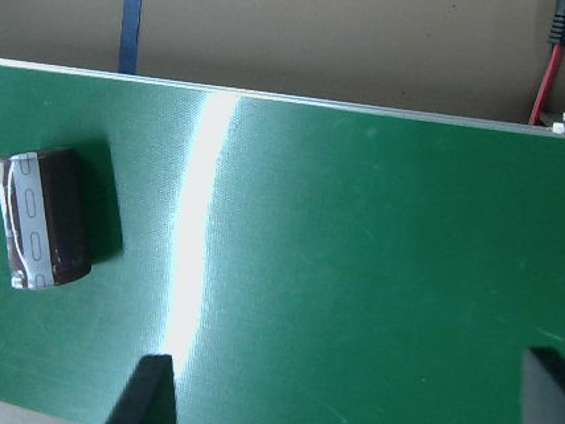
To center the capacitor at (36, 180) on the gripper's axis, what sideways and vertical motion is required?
Move the gripper 0.115 m to the left and 0.036 m up.
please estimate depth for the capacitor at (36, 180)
0.238 m from the camera.
